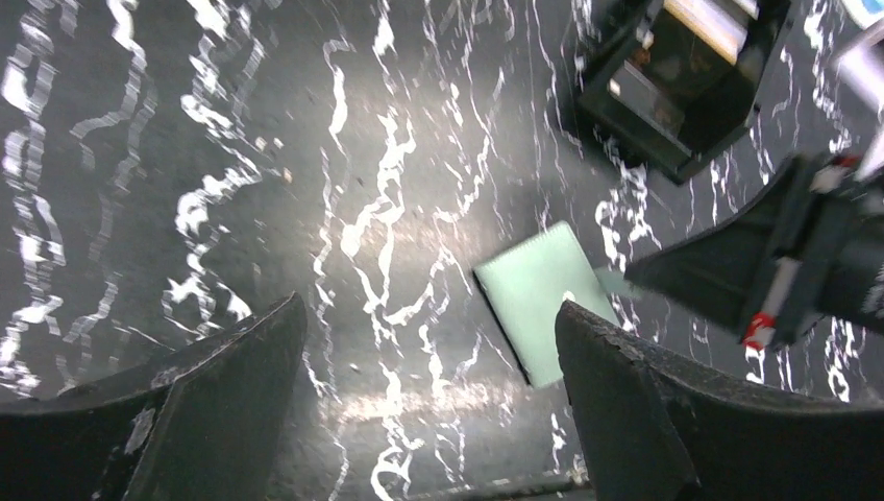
1. farther from the fingertips — the black box at pixel [678, 94] or the card holder at pixel [531, 292]?
The black box
2. Moving left or right — which one takes the gripper away from the credit cards?
Left
3. Down or up: in the picture, where is the credit cards compared with the card holder at pixel [531, 292]?
Up
